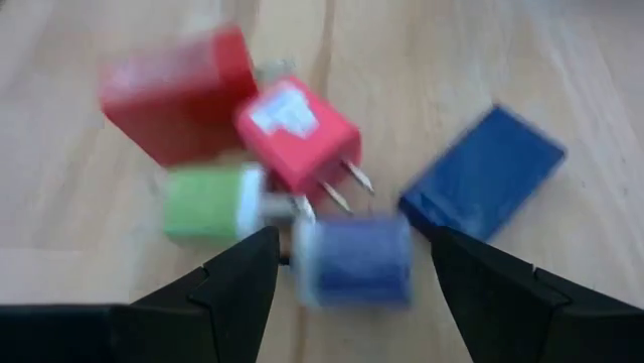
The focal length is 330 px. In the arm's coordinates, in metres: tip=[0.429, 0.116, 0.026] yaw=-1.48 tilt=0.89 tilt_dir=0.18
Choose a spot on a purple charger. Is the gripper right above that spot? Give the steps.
Purple charger: pixel (357, 260)
Spot straight below the gripper: (355, 238)
Offset right in the picture ~ 0.000 m
Offset up in the picture ~ -0.010 m
Picture right, in the arm's axes = (cos(yaw), sin(yaw)) = (cos(-1.48), sin(-1.48)) = (0.091, -0.996)
Picture up, in the arm's axes = (-sin(yaw), cos(yaw)) = (0.996, 0.091)
Move = offset right * picture right + offset up * picture up = 0.000 * (0.091, -0.996) + (-0.010) * (0.996, 0.091) = (-0.010, -0.001) m
Target = tip + move = (0.429, 0.116) + (-0.010, -0.001) = (0.419, 0.115) m
Distance to move = sqrt((-0.010)**2 + (-0.001)**2) = 0.010 m
Lined up (within 0.02 m)? 0.010 < 0.02, so yes
